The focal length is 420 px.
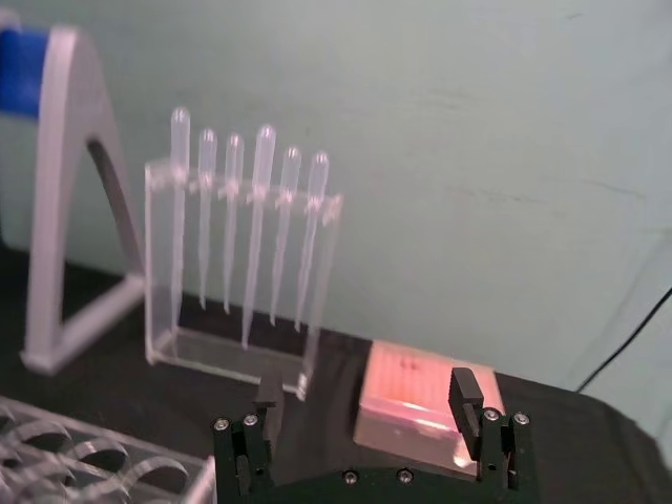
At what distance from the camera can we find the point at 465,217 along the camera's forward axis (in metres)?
0.76

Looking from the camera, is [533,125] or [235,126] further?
[235,126]

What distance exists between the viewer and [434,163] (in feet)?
2.35

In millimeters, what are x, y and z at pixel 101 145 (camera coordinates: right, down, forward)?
(-210, -97, 369)

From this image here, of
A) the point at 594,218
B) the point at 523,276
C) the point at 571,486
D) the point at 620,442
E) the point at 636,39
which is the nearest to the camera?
the point at 571,486

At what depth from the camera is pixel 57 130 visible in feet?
1.05

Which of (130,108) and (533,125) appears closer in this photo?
(533,125)

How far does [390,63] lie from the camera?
0.66 metres

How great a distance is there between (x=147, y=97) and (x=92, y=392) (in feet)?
1.92

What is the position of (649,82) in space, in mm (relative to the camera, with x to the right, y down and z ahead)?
(481, -261, 628)

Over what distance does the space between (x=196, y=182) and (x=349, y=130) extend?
0.42 meters

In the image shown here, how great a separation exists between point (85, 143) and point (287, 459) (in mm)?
315

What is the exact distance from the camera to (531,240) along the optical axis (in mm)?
757

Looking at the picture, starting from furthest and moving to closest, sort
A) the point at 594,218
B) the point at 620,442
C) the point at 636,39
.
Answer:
the point at 594,218 → the point at 636,39 → the point at 620,442

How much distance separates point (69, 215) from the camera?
0.92 metres

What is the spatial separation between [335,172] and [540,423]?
0.50 meters

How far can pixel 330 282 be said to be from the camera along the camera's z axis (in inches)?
33.54

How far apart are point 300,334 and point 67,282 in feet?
0.98

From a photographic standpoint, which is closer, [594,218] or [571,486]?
[571,486]

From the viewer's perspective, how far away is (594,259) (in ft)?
2.47

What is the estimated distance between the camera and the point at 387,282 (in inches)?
32.80

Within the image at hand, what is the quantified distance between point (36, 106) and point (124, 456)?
0.28 metres

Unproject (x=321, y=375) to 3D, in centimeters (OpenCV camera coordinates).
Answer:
(-1.4, 12.5, 42.1)
